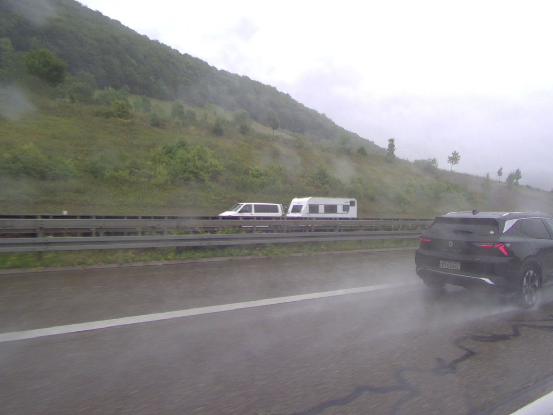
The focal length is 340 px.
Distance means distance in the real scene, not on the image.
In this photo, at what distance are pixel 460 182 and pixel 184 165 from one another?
56610 millimetres

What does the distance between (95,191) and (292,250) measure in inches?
968

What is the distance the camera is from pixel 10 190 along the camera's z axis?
26.4 metres

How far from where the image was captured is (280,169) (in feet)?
151

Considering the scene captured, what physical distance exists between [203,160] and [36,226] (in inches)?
1250

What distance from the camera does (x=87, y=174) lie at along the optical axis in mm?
32832

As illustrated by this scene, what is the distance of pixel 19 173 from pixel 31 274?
26.3 meters

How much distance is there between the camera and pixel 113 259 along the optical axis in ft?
28.8

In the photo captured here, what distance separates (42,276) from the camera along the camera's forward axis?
802 cm

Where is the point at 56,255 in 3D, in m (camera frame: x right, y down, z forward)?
(-5.33, 1.12, 8.26)

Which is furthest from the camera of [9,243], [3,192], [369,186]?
[369,186]

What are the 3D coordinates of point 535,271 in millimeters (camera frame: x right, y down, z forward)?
(4049, 971, 5308)

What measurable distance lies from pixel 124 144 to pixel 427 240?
4298cm

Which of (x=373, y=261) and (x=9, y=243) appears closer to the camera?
(x=373, y=261)

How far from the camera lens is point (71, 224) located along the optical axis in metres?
8.49

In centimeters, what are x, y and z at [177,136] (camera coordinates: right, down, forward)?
(-1210, -832, 4159)

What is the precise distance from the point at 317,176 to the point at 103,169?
89.8 feet

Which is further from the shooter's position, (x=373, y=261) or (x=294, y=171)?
(x=294, y=171)

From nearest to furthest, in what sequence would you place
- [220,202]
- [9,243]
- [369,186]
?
1. [9,243]
2. [220,202]
3. [369,186]

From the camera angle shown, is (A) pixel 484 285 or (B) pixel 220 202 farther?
(B) pixel 220 202

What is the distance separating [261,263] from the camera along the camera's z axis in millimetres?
10974

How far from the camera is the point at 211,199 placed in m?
34.7

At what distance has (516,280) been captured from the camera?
16.3 feet
